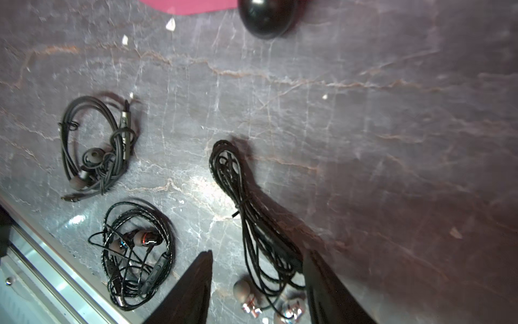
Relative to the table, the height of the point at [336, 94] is 0.0 centimeters.
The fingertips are 3.1 centimeters off the table.
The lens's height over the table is 11.9 centimeters.
